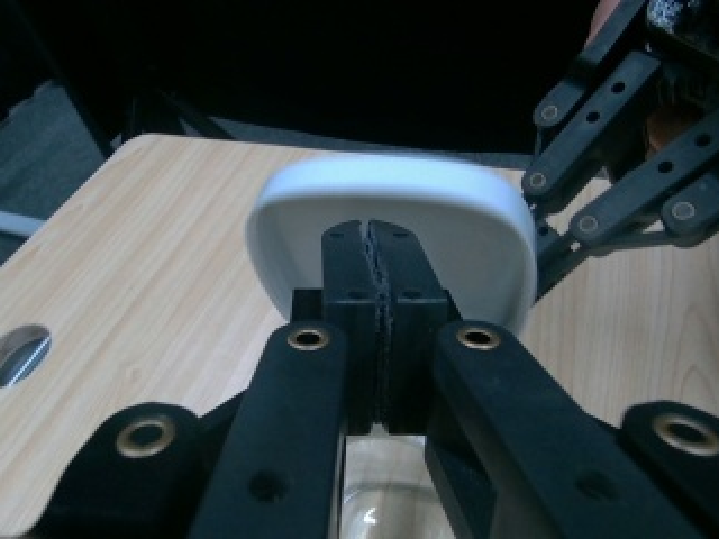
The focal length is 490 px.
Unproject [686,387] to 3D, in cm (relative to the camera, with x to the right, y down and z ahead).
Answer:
(16.2, 5.9, 25.1)

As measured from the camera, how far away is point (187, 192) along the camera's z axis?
1.352 feet

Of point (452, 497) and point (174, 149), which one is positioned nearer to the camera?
point (452, 497)

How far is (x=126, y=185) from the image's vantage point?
16.97 inches

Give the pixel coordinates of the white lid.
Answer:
(468, 241)

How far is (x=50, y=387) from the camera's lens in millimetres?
299

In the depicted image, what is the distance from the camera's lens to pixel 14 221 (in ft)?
4.765

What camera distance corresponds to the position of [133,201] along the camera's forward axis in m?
0.415

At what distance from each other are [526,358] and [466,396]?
13mm

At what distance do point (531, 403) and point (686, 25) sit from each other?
153 mm

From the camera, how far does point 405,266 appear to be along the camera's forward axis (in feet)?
0.312

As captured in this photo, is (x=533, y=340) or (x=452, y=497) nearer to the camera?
(x=452, y=497)

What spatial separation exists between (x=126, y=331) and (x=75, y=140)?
179.4 centimetres

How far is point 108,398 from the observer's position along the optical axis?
289mm

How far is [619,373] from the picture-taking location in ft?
0.853

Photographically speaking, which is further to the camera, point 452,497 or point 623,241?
point 623,241

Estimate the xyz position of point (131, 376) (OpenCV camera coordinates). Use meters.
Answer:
(-0.143, 0.067, 0.297)

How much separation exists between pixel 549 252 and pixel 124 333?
0.277 meters
